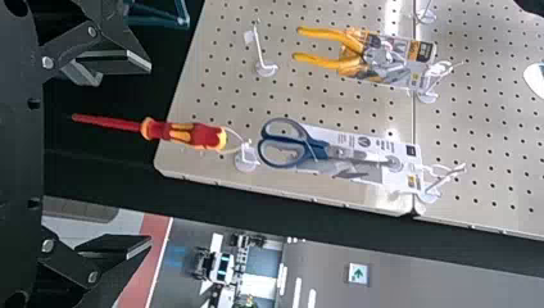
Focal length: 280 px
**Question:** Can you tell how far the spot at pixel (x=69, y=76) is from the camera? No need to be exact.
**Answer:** roughly 0.40 m

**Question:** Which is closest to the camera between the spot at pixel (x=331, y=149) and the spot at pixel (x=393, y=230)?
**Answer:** the spot at pixel (x=331, y=149)

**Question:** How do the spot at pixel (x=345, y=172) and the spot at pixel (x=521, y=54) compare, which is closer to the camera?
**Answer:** the spot at pixel (x=345, y=172)

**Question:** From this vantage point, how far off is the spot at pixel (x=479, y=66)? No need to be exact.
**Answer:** roughly 0.51 m

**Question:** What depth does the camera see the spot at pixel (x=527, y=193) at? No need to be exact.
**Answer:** roughly 0.44 m

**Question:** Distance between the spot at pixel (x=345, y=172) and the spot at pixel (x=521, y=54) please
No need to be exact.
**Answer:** roughly 0.47 m

